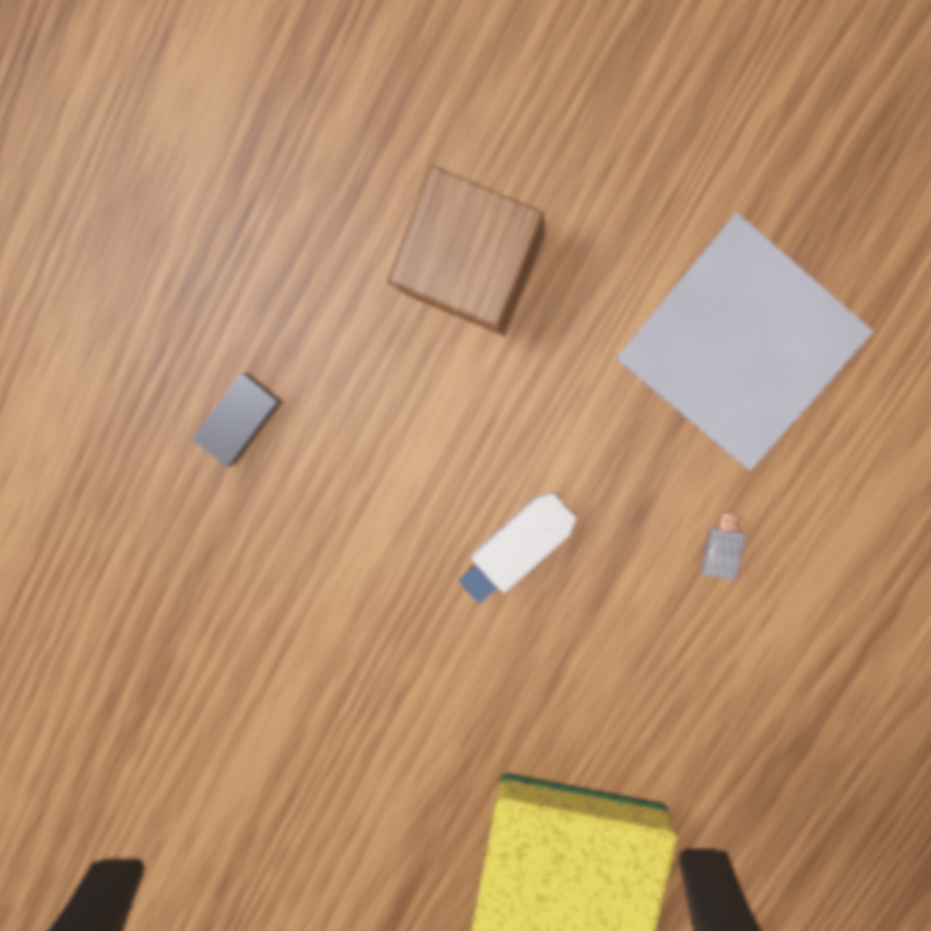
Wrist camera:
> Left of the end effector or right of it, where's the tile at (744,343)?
right
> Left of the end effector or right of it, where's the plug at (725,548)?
right
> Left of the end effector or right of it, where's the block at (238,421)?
left
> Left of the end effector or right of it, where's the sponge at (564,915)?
right
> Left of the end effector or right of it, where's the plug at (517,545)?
right
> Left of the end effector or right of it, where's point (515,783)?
right
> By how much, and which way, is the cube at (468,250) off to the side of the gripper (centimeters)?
0.5 centimeters right
